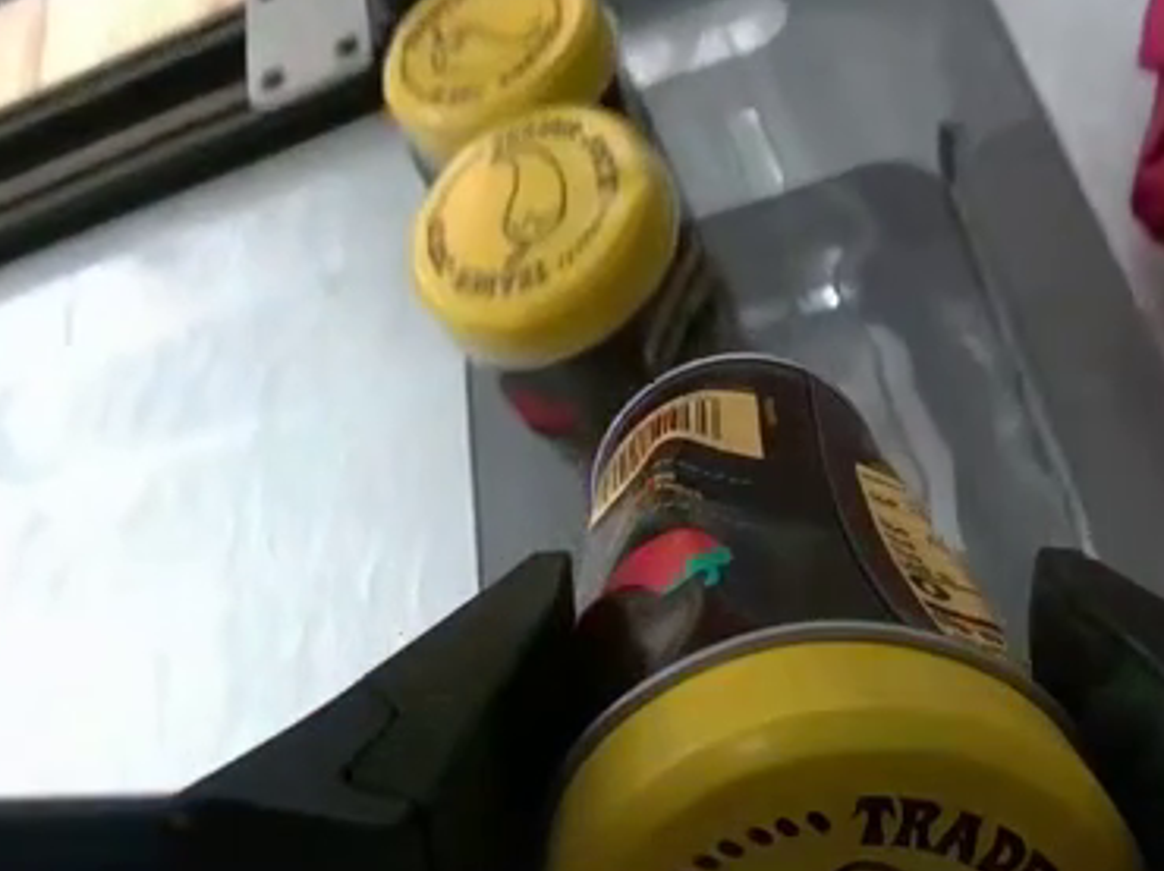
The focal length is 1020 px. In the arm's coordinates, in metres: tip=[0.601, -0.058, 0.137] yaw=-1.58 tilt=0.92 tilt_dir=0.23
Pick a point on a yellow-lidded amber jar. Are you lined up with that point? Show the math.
Yellow-lidded amber jar: pixel (769, 529)
Going straight down, the gripper lands at: (805, 606)
Offset right in the image ~ 0.001 m
Offset up in the image ~ 0.000 m
Image right, in the arm's axes = (cos(yaw), sin(yaw)) = (cos(-1.58), sin(-1.58)) = (-0.009, -1.000)
Image up, in the arm's axes = (-sin(yaw), cos(yaw)) = (1.000, -0.009)
Move = offset right * image right + offset up * image up = 0.001 * (-0.009, -1.000) + 0.000 * (1.000, -0.009) = (0.000, -0.001) m
Goal = tip + move = (0.601, -0.058) + (0.000, -0.001) = (0.601, -0.059) m
Distance to move = sqrt(0.000**2 + (-0.001)**2) = 0.001 m
Lined up (within 0.02 m)? 0.001 < 0.02, so yes
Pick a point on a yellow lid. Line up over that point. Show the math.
Yellow lid: pixel (838, 815)
Going straight down, the gripper lands at: (805, 606)
Offset right in the image ~ 0.008 m
Offset up in the image ~ -0.028 m
Image right, in the arm's axes = (cos(yaw), sin(yaw)) = (cos(-1.58), sin(-1.58)) = (-0.009, -1.000)
Image up, in the arm's axes = (-sin(yaw), cos(yaw)) = (1.000, -0.009)
Move = offset right * image right + offset up * image up = 0.008 * (-0.009, -1.000) + (-0.028) * (1.000, -0.009) = (-0.028, -0.008) m
Goal = tip + move = (0.601, -0.058) + (-0.028, -0.008) = (0.573, -0.066) m
Distance to move = sqrt((-0.028)**2 + (-0.008)**2) = 0.029 m
Lined up already (within 0.02 m)? 0.029 >= 0.02, so no
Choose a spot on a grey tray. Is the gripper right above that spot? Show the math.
Grey tray: pixel (1099, 470)
Going straight down, the gripper lands at: (805, 606)
Offset right in the image ~ 0.046 m
Offset up in the image ~ 0.077 m
Image right, in the arm's axes = (cos(yaw), sin(yaw)) = (cos(-1.58), sin(-1.58)) = (-0.009, -1.000)
Image up, in the arm's axes = (-sin(yaw), cos(yaw)) = (1.000, -0.009)
Move = offset right * image right + offset up * image up = 0.046 * (-0.009, -1.000) + 0.077 * (1.000, -0.009) = (0.077, -0.047) m
Goal = tip + move = (0.601, -0.058) + (0.077, -0.047) = (0.678, -0.105) m
Distance to move = sqrt(0.077**2 + (-0.047)**2) = 0.090 m
Lined up (within 0.02 m)? 0.090 >= 0.02, so no
